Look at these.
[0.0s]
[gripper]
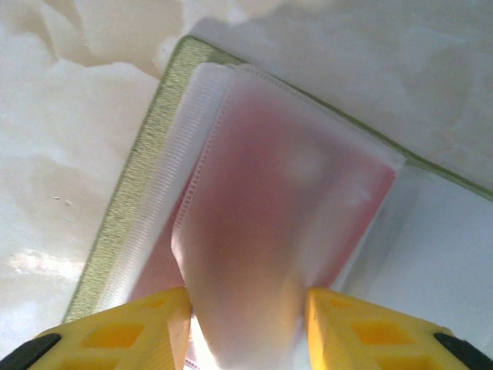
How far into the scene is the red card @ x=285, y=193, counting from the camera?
The depth is 0.088 metres.
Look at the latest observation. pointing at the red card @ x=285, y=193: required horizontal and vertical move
I'd say 0.011 metres to the right and 0.033 metres up.
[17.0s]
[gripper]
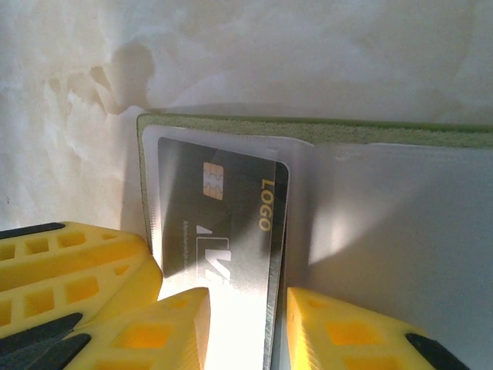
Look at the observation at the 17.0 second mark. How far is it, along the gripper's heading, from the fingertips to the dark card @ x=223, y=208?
Something like 0.015 metres.
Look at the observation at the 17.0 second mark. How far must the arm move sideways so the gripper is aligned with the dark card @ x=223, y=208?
Estimate: 0.008 metres to the left.
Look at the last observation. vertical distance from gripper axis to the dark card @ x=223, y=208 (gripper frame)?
Approximately 0.025 metres up.
